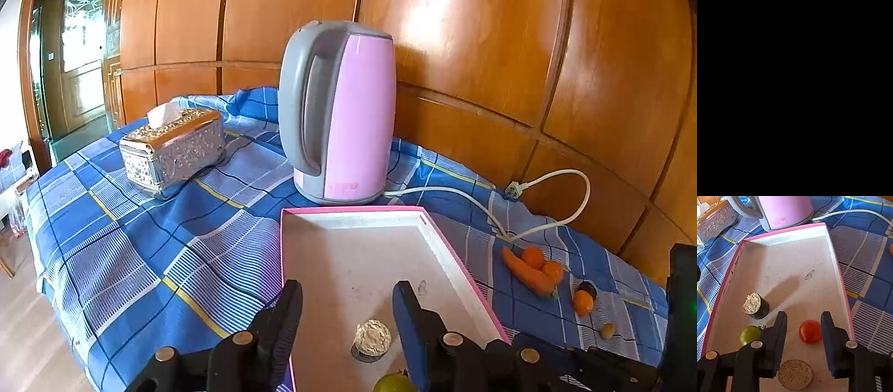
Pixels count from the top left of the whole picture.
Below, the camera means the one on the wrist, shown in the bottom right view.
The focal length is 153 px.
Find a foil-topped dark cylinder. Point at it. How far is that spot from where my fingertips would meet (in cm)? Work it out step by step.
Where the fingertips would meet: pixel (804, 316), depth ≈ 12.9 cm
Foil-topped dark cylinder: pixel (755, 305), depth ≈ 19.3 cm
Forward = object depth - fingertip depth = 19.3 - 12.9 = 6.4 cm
Right of the fingertips ≈ -6.6 cm
Down from the fingertips ≈ 0.4 cm
Total distance = √(forward² + right² + down²) = √(6.4² + (-6.6)² + 0.4²) = 9.2 cm
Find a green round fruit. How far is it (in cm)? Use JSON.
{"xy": [750, 335], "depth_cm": 15.7}
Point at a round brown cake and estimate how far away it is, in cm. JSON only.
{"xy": [796, 374], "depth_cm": 12.3}
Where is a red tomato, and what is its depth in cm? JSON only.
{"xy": [811, 331], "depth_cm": 15.7}
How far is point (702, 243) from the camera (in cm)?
40.6
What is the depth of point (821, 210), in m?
0.388
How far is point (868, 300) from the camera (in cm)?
19.6
